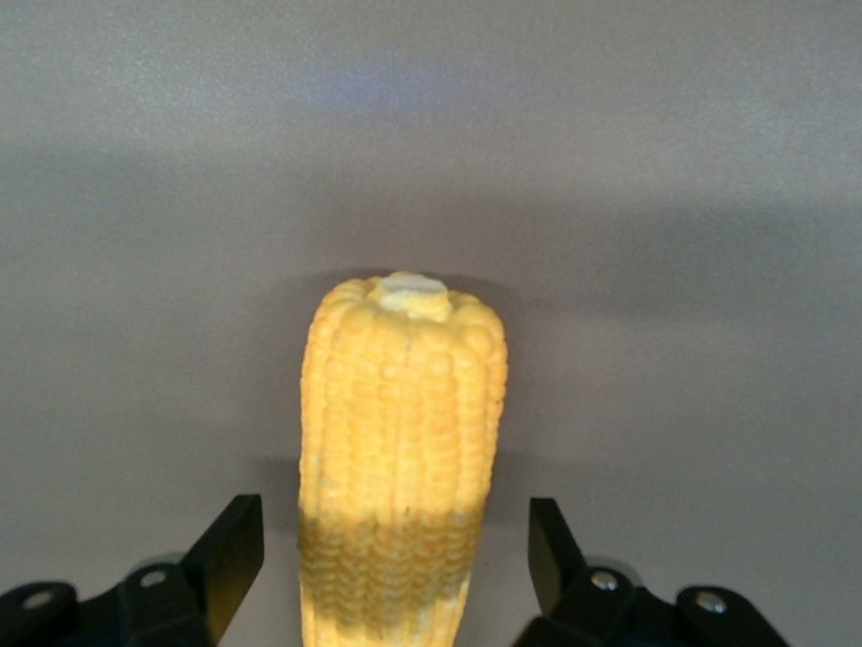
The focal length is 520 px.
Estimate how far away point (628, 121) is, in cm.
13.3
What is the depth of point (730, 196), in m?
0.138
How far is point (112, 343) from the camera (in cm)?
15.8
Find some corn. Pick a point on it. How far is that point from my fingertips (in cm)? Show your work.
Where the fingertips would meet: at (400, 515), depth ≈ 16.4 cm
Corn: at (406, 351), depth ≈ 11.3 cm
Ahead = object depth - fingertip depth = 11.3 - 16.4 = -5.1 cm
Right of the fingertips ≈ 0.5 cm
Down from the fingertips ≈ -5.4 cm
Total distance = sqrt(ahead^2 + right^2 + down^2) = sqrt((-5.1)^2 + 0.5^2 + (-5.4)^2) = 7.4 cm
